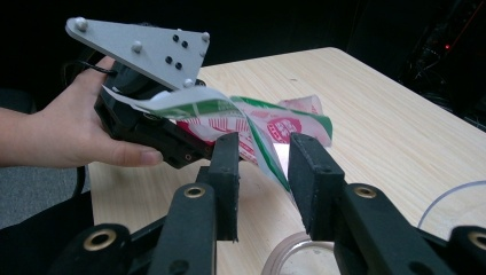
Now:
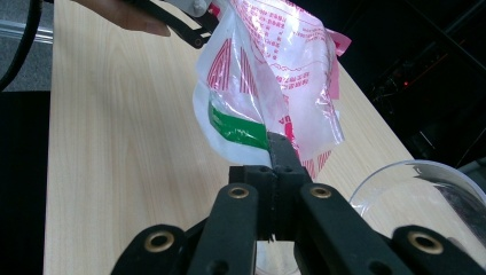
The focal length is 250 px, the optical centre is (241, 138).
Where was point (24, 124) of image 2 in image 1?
[78, 229]
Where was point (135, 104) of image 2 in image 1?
[166, 182]
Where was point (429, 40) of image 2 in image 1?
out of view
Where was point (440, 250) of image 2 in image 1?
on the gripper
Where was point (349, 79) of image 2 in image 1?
[376, 73]
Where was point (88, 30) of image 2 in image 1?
hidden
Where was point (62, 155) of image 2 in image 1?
hidden
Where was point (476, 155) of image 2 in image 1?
out of view
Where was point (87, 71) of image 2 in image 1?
hidden
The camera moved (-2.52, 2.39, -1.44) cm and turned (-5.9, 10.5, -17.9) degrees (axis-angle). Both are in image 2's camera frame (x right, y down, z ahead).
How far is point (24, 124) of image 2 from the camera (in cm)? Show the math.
Same point in image 1: (78, 229)
Lens distortion: small
With the camera's turn undone = (78, 229) rotated by (5.9, -10.5, 17.9) degrees = (-12, 145)
Disparity in x = -12 - 24 = -36 px
Pixels from centre = -12 - 241 = -253 px
Depth = (focal length * move right - pixels from centre * move ahead) / disparity = (250 * (-2.52) - (-253) * (-1.44)) / (-36) = (-630 - 364.32) / (-36) = -994.32 / (-36) = 27.6 cm
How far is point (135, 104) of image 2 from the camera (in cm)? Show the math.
Same point in image 1: (166, 182)
Lens distortion: small
With the camera's turn undone = (166, 182) rotated by (5.9, -10.5, 17.9) degrees = (107, 124)
Disparity in x = 107 - 135 = -28 px
Pixels from centre = 107 - 241 = -134 px
Depth = (focal length * move right - pixels from centre * move ahead) / disparity = (250 * (-2.52) - (-134) * (-1.44)) / (-28) = (-630 - 192.96) / (-28) = -822.96 / (-28) = 29.4 cm
